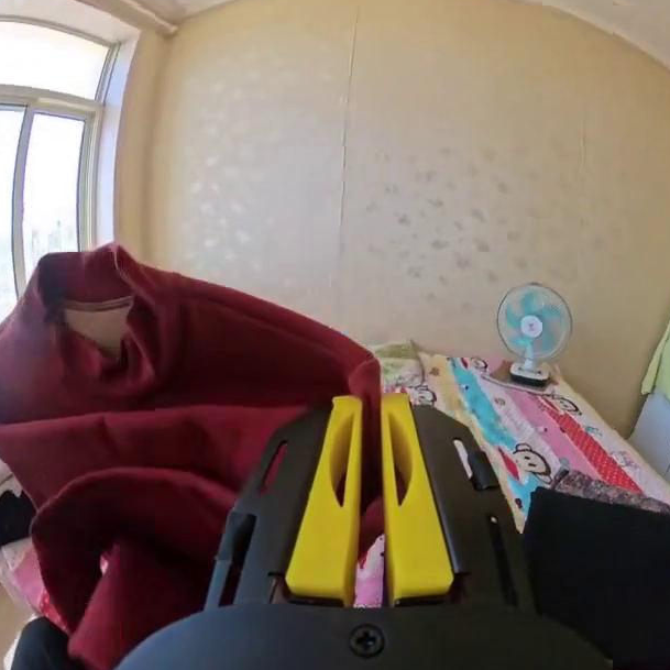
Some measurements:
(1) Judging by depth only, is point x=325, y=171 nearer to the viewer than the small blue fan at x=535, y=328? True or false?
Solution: false
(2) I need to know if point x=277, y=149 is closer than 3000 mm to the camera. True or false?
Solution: true
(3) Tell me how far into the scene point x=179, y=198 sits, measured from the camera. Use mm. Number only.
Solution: 2691
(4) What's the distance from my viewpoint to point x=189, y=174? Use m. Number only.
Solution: 2.607
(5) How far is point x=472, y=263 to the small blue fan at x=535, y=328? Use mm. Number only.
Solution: 727
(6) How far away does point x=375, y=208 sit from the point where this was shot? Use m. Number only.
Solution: 2.407
